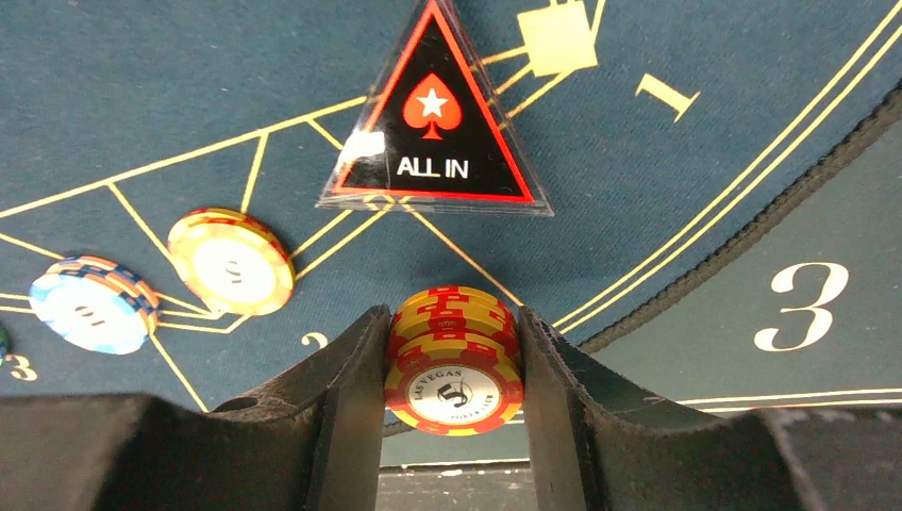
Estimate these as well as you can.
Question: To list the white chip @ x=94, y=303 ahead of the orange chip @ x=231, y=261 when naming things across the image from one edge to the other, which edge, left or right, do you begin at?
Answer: left

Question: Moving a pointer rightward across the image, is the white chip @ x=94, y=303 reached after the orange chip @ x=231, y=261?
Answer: no

